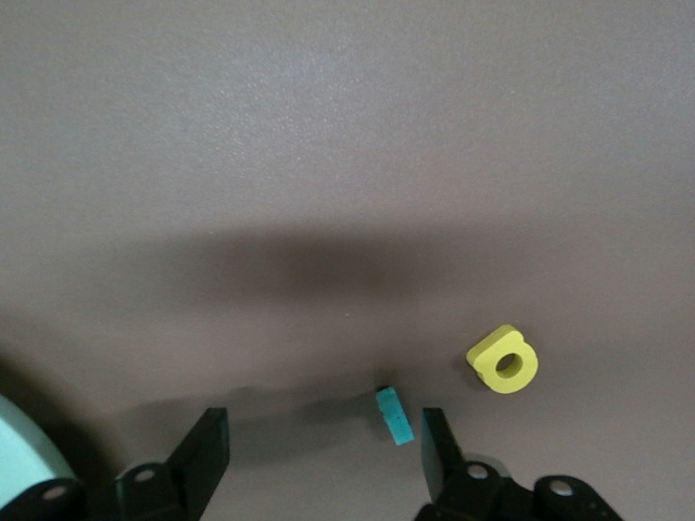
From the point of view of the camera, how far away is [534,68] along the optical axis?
160mm

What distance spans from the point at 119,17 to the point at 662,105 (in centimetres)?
20.8

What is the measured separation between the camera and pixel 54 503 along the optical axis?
9.7cm

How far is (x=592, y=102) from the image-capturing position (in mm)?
165

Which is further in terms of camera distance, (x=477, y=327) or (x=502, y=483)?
(x=477, y=327)

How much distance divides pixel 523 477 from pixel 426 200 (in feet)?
0.45

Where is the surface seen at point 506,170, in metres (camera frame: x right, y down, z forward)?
(0.062, -0.038, 0.167)

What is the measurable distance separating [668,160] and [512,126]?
2.74 inches

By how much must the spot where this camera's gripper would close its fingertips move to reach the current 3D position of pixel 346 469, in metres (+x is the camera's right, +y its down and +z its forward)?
(0.009, 0.028, 0.020)

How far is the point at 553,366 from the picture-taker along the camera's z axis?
0.608 ft

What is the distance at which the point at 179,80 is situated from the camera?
0.15 metres

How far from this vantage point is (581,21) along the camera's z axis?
15.9 cm

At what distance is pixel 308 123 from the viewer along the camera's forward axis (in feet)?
0.51

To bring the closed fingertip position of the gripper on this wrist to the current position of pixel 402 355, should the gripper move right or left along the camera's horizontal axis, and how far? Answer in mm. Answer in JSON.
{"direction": "right", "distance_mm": 32}

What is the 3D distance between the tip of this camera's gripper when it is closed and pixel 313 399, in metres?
0.01

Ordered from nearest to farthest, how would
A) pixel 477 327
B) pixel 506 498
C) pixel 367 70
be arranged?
pixel 506 498, pixel 367 70, pixel 477 327

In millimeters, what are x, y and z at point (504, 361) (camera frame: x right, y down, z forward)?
(67, 42, 183)

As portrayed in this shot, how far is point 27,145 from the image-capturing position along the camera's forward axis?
0.487 feet

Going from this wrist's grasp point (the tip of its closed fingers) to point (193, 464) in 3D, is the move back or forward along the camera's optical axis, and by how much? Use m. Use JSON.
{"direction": "back", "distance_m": 0.043}

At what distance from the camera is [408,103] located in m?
0.16

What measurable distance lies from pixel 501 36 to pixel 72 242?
178mm

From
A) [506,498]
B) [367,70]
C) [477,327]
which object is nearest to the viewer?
[506,498]

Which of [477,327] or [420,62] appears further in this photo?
[477,327]

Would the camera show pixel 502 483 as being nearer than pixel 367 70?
Yes

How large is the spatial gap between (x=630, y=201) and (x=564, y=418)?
100 millimetres

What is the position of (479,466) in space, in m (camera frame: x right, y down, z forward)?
(0.034, 0.053, 0.111)

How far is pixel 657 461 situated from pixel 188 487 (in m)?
0.21
